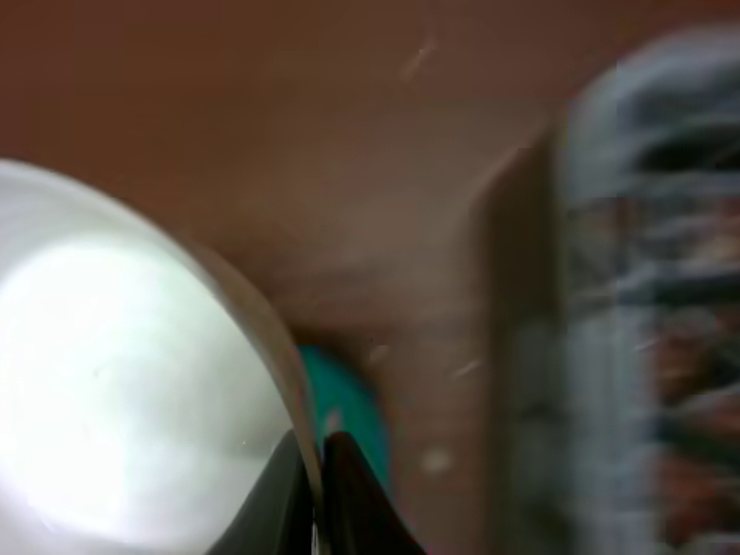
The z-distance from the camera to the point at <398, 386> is 22.5cm.
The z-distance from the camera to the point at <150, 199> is 23.7cm.
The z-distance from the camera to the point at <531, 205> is 23.0cm.
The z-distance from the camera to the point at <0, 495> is 12.7cm.
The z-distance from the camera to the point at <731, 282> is 21.6cm.
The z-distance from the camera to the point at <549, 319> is 21.4cm.
